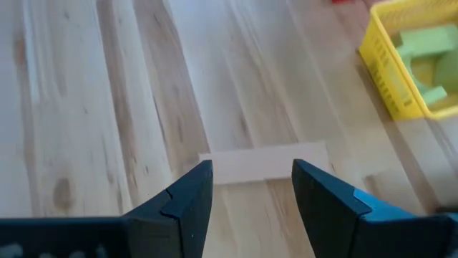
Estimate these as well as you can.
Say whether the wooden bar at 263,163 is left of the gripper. No.
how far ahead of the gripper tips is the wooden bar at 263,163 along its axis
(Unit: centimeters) 11.1 centimeters.
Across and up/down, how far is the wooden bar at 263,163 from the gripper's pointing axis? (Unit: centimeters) 2.0 centimeters to the right, then 5.7 centimeters down.
